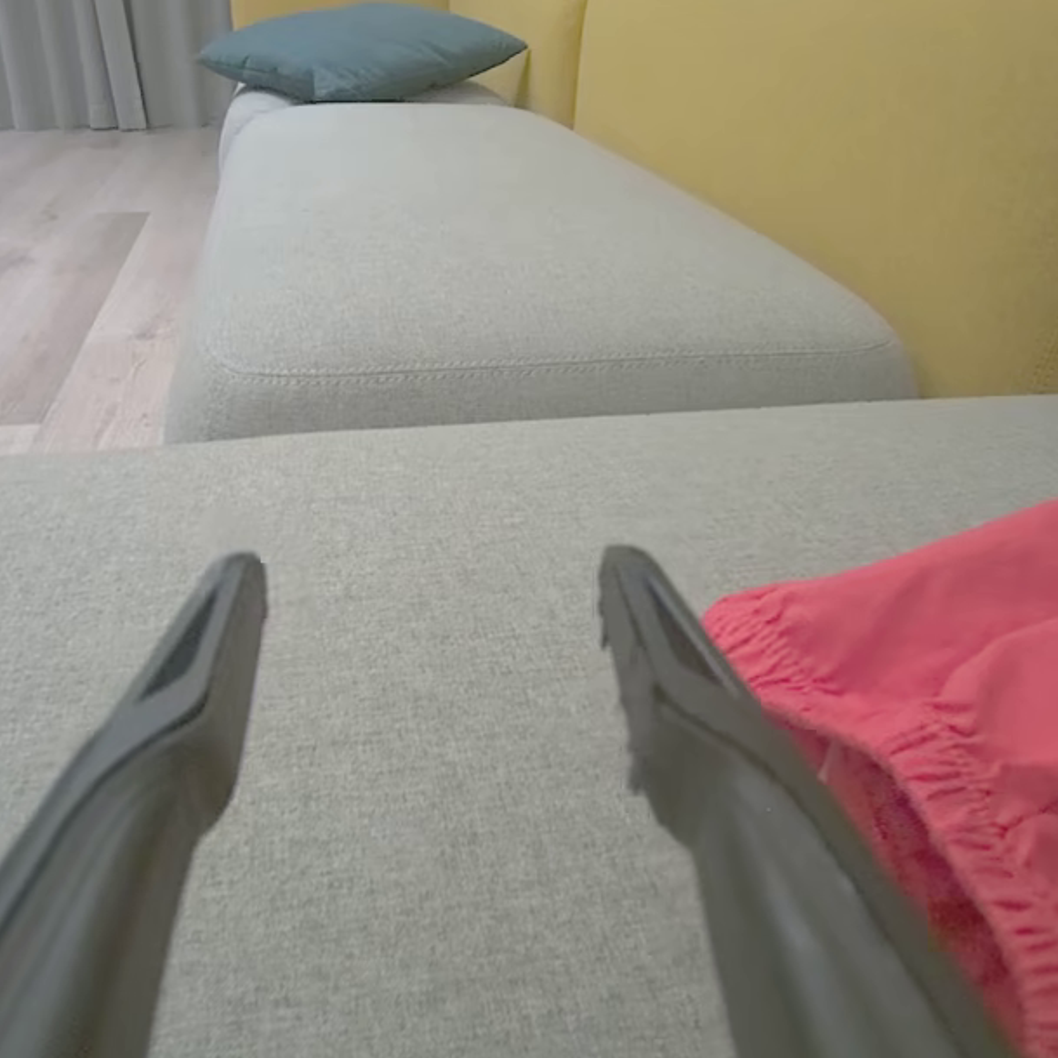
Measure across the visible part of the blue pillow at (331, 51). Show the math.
Actual size ≈ 63.8 cm
Endpoints: (200, 54), (523, 48)
Apparent size = sqrt((523 - 200)^2 + (54 - 48)^2) = 323 px
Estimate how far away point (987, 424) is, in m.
0.411
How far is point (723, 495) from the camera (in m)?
0.342
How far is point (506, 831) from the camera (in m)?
0.207
